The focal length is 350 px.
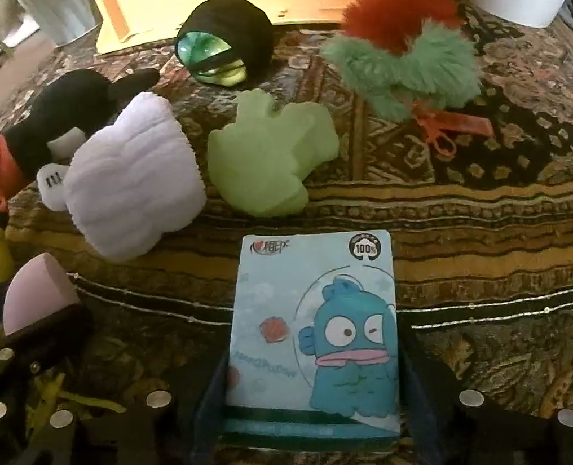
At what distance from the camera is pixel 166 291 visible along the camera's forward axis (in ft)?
0.49

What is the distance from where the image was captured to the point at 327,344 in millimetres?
99

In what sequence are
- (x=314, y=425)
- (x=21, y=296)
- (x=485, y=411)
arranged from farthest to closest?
(x=21, y=296) → (x=314, y=425) → (x=485, y=411)

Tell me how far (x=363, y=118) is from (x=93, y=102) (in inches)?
6.25

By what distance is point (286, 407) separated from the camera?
0.301ft

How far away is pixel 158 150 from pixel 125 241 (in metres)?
0.04

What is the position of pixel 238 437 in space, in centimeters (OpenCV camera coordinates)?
(-1.5, 6.1, 9.1)

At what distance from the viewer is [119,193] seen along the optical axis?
0.12 meters

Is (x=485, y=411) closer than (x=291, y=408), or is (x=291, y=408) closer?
(x=485, y=411)

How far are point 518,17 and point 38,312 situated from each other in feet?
1.43

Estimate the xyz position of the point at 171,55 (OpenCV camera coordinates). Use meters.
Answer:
(-0.102, -0.152, 0.261)

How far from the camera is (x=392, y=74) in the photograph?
0.509ft

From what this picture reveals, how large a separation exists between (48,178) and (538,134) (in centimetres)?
28.0

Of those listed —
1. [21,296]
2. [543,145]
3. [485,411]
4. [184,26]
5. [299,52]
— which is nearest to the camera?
[485,411]

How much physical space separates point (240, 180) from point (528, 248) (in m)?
0.13

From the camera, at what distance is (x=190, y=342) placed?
0.14 m

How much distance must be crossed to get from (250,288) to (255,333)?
0.050ft

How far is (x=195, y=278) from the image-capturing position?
150mm

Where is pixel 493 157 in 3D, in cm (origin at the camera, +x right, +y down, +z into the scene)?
(11.1, -4.1, 16.1)

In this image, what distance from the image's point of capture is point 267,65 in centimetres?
20.4

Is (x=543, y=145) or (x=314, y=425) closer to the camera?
(x=314, y=425)

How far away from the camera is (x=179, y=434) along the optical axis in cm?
6.9

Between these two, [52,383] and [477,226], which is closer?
[52,383]
